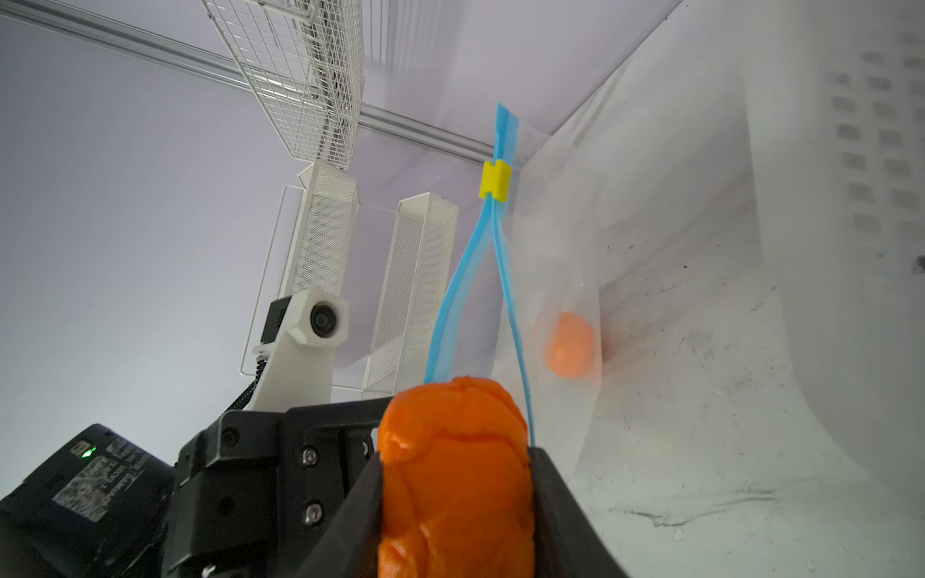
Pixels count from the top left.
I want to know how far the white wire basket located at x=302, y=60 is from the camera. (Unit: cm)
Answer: around 54.8 cm
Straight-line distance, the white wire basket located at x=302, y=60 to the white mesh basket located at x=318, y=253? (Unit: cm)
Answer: around 32.2 cm
